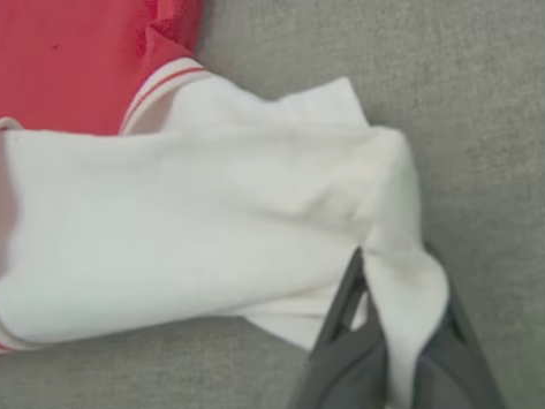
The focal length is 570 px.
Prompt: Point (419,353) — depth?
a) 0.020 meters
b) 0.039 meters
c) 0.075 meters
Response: c

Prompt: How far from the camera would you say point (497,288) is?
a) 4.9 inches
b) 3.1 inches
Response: a

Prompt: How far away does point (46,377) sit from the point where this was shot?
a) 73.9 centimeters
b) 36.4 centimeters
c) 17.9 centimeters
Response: c

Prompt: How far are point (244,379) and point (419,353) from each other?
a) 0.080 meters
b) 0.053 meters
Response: a

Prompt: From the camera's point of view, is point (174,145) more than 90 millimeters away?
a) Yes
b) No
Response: a

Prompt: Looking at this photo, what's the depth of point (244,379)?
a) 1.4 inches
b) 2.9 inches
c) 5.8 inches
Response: c

